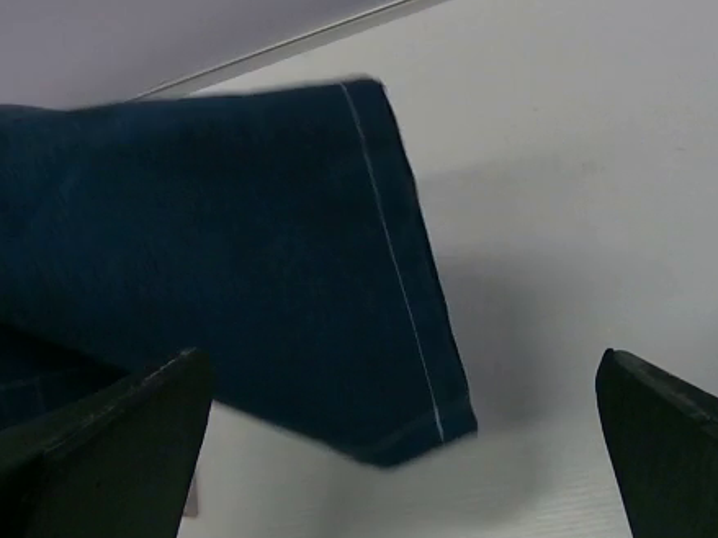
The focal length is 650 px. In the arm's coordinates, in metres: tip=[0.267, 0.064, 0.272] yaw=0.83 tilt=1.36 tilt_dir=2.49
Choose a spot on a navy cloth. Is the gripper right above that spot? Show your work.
Navy cloth: pixel (66, 249)
Where the gripper would land: (579, 514)
Gap right in the picture ~ -0.136 m
Gap up in the picture ~ 0.066 m
Picture right, in the arm's axes = (cos(yaw), sin(yaw)) = (cos(0.83), sin(0.83)) = (0.675, 0.738)
Picture up, in the arm's axes = (-sin(yaw), cos(yaw)) = (-0.738, 0.675)
Move = gap right * picture right + gap up * picture up = -0.136 * (0.675, 0.738) + 0.066 * (-0.738, 0.675) = (-0.141, -0.056) m
New position = tip + move = (0.267, 0.064) + (-0.141, -0.056) = (0.126, 0.008) m
Distance to move = sqrt((-0.141)**2 + (-0.056)**2) = 0.152 m
Lined up (within 0.02 m)? 0.152 >= 0.02, so no
